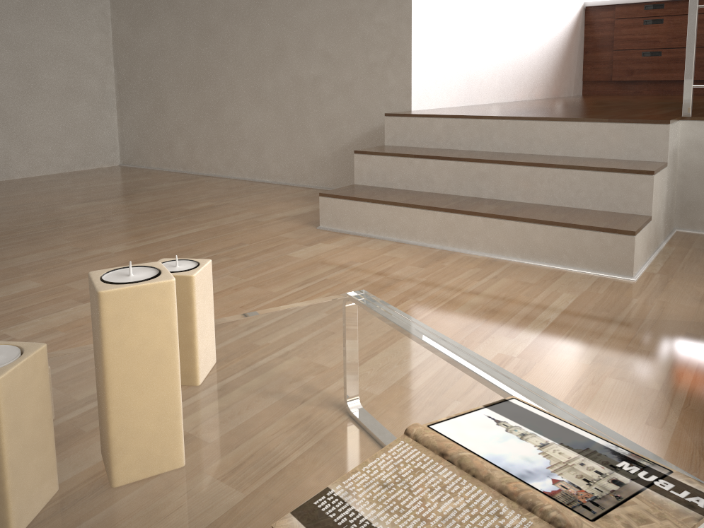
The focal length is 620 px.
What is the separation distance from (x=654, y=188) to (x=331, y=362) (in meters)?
1.64

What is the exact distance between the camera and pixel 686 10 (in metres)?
4.68

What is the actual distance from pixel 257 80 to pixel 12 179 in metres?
1.75

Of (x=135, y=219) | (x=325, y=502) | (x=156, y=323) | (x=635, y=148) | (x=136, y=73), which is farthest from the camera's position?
(x=136, y=73)

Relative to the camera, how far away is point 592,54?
519 cm

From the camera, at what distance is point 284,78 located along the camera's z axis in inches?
136

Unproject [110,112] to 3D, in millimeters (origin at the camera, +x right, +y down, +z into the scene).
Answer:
(-1761, -1101, 4397)

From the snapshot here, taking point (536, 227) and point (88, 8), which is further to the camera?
point (88, 8)

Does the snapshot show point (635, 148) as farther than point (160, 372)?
Yes

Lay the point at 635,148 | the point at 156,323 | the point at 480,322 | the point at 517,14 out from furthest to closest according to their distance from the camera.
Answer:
1. the point at 517,14
2. the point at 635,148
3. the point at 480,322
4. the point at 156,323

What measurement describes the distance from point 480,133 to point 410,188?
1.25 feet

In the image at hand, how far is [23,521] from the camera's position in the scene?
21.0 inches

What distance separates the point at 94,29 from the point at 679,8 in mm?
4487

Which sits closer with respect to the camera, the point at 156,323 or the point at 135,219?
the point at 156,323

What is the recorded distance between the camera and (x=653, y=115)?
2427mm

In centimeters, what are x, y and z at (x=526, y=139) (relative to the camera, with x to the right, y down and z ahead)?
(71, -50, 247)

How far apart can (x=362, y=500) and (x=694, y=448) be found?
0.81 m

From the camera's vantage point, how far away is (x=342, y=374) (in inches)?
31.0

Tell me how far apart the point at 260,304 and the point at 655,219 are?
1.36m

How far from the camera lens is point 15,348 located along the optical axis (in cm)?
54

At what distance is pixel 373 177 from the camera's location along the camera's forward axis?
2.65 m

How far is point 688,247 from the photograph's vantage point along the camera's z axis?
7.35 feet

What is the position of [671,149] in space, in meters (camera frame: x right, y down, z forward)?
(1.17, -0.42, 2.23)
